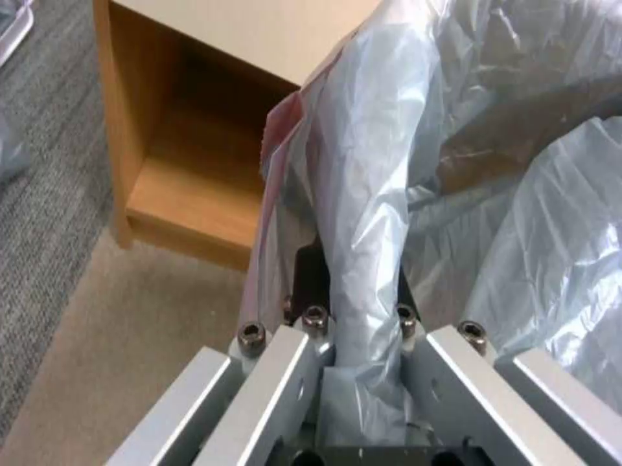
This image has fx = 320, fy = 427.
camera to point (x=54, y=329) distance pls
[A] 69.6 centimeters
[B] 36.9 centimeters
[B] 36.9 centimeters
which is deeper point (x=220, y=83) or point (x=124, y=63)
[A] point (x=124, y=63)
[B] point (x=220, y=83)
[B] point (x=220, y=83)
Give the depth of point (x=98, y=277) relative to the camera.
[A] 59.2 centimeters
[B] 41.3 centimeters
[B] 41.3 centimeters
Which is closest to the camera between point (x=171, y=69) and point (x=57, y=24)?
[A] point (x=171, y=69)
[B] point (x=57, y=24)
[A] point (x=171, y=69)
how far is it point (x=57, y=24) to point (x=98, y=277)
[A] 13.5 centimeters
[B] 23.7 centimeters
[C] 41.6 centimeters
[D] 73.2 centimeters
[C] 41.6 centimeters
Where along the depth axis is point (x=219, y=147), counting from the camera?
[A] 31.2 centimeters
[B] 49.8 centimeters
[B] 49.8 centimeters
